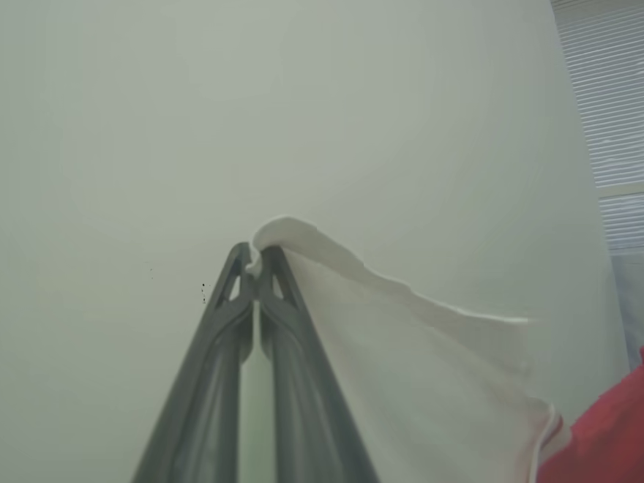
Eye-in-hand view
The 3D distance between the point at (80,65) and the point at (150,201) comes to 22.0 centimeters.
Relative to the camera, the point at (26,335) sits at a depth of 40.0 centimeters.
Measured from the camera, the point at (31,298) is 40.7 centimeters away.
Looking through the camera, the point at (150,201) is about 49.3 centimeters away.
